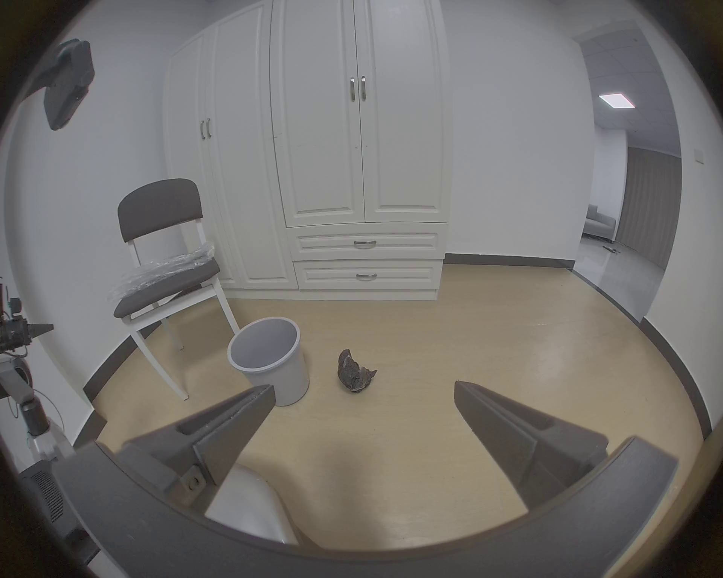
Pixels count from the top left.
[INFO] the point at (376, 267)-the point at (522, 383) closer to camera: the point at (522, 383)
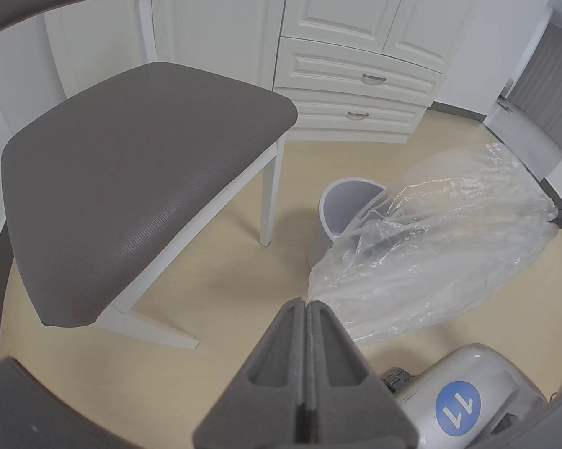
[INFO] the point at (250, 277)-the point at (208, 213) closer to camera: the point at (208, 213)
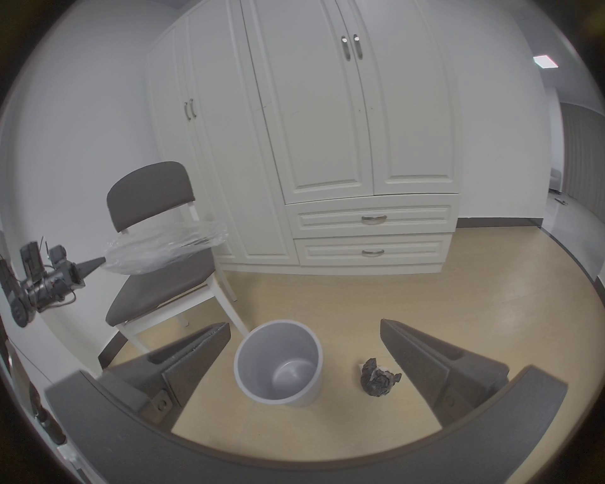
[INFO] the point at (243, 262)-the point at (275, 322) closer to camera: the point at (275, 322)
